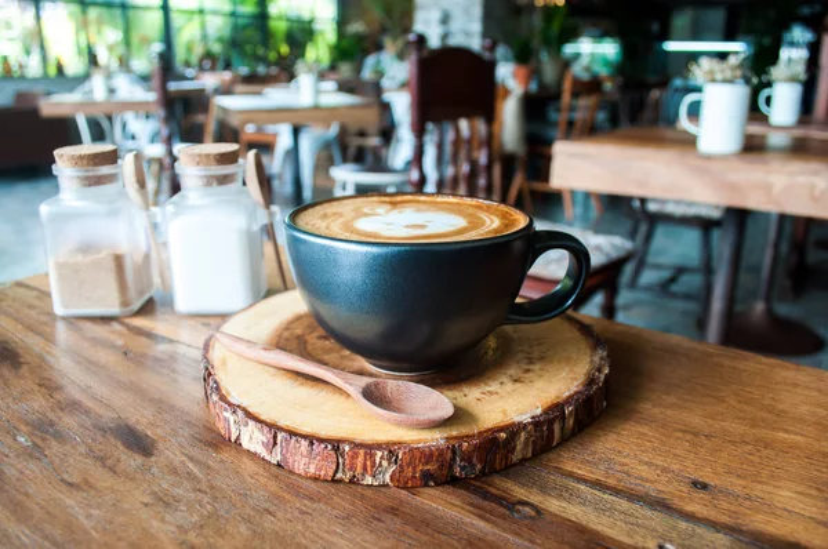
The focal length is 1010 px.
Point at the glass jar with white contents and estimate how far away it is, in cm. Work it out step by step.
Pixel: (214, 233)
Edge pixels: (209, 144), (218, 313)
Span in pixels = √((218 − 209)² + (313 − 144)²) = 169 px
Real span ≈ 10.1 cm
Depth = focal length × real span ÷ span in pixels = 1010 × 10.1 ÷ 169 = 60.4 cm
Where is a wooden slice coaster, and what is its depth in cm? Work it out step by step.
Pixel: (374, 451)
Edge pixels: (209, 402), (603, 402)
Span in pixels = 603 − 209 = 394 px
Real span ≈ 18.6 cm
Depth = focal length × real span ÷ span in pixels = 1010 × 18.6 ÷ 394 = 47.7 cm
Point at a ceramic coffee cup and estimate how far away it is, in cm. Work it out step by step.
Pixel: (425, 286)
Edge pixels: (301, 288), (585, 277)
Span in pixels = √((585 − 301)² + (288 − 277)²) = 284 px
Real span ≈ 13.1 cm
Depth = focal length × real span ÷ span in pixels = 1010 × 13.1 ÷ 284 = 46.6 cm
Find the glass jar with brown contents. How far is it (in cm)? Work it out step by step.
Pixel: (94, 237)
Edge pixels: (82, 145), (105, 315)
Span in pixels = √((105 − 82)² + (315 − 145)²) = 172 px
Real span ≈ 10.3 cm
Depth = focal length × real span ÷ span in pixels = 1010 × 10.3 ÷ 172 = 60.5 cm
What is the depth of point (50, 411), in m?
0.502
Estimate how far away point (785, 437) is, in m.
0.483
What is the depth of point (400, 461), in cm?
44.5
